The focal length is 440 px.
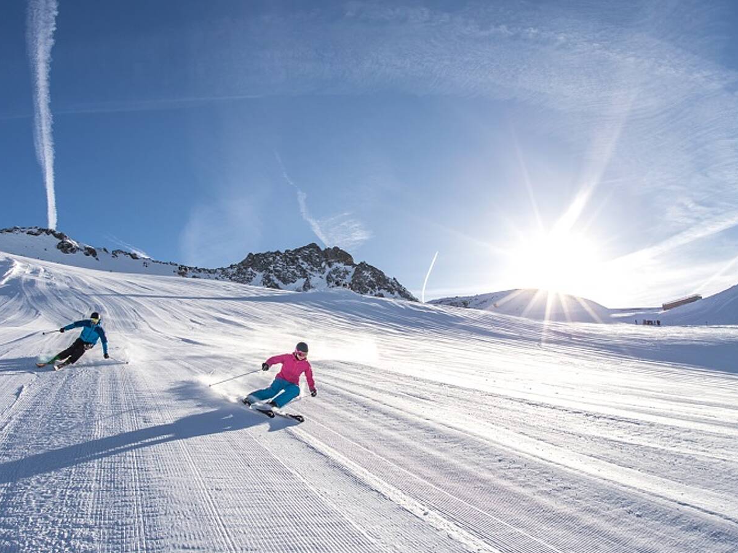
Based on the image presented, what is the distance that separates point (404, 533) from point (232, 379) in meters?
5.85

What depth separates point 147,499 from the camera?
2950 mm

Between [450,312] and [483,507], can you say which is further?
[450,312]

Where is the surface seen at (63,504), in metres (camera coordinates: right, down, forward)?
(-1.93, 1.44, 2.77)

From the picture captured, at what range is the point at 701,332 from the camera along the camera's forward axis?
26.1 m

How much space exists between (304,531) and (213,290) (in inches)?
1506

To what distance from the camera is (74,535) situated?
2.43m

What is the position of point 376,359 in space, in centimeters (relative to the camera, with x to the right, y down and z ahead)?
(23, 260, 1371)

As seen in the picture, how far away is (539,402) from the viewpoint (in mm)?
7569

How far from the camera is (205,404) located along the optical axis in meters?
6.00

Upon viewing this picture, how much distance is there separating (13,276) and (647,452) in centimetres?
3719

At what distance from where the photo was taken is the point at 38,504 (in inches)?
109

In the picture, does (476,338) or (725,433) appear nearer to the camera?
(725,433)

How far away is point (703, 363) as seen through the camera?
19.1 meters

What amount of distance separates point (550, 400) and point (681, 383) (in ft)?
27.2

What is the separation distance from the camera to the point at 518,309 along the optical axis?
68.4 metres

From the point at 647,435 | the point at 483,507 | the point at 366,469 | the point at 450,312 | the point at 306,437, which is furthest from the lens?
the point at 450,312

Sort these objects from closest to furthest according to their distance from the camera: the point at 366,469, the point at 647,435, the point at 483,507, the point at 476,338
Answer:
the point at 483,507
the point at 366,469
the point at 647,435
the point at 476,338

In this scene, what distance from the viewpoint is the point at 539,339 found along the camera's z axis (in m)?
25.4

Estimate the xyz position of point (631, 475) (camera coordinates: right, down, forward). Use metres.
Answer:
(2.37, 1.81, 3.95)

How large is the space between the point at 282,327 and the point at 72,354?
652 inches

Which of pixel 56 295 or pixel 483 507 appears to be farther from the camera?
pixel 56 295

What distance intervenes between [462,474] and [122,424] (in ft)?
11.8
